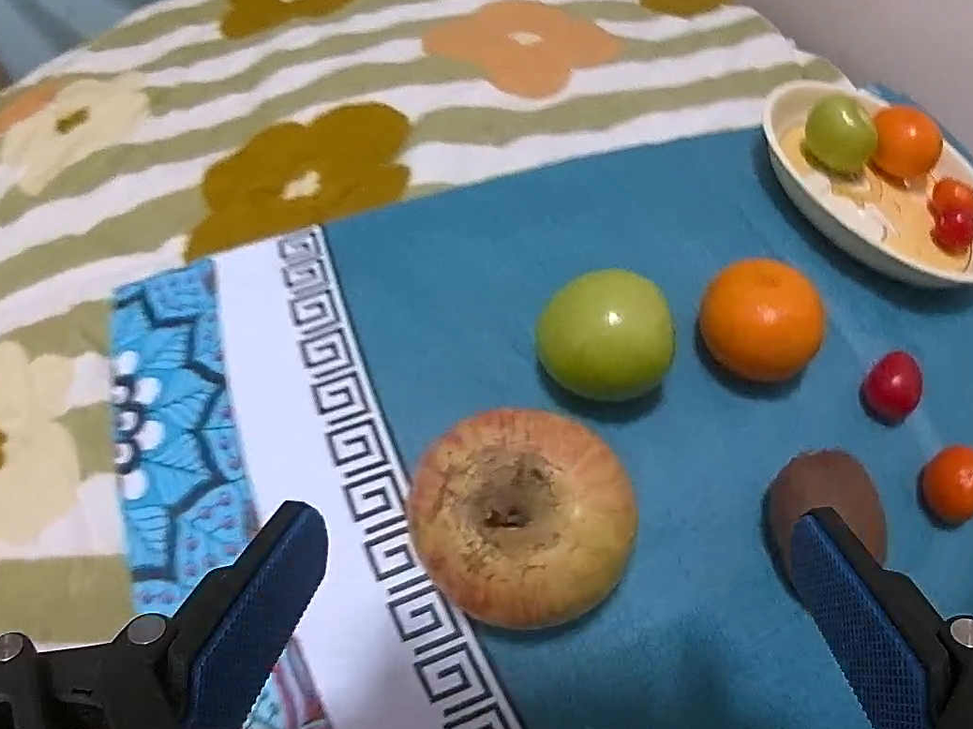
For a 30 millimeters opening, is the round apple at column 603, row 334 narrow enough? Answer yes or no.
no
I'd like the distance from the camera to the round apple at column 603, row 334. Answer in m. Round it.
Looks like 0.21 meters.
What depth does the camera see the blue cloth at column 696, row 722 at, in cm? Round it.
It's 18 centimeters away.
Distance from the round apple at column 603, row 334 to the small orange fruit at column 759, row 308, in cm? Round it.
Close to 7 centimeters.
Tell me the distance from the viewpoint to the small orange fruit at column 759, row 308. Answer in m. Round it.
It's 0.23 meters away.
